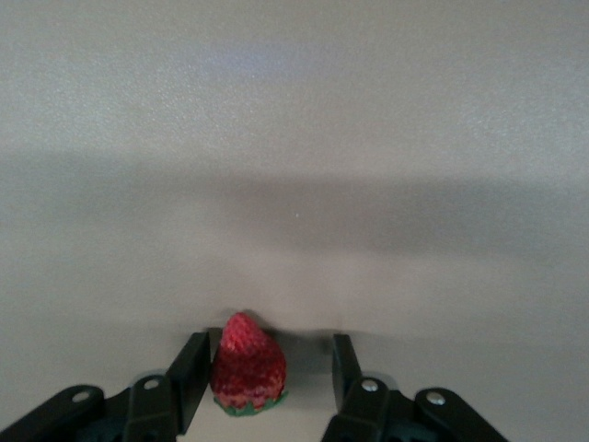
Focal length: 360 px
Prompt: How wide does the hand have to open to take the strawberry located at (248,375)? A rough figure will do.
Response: It's about 29 mm across.

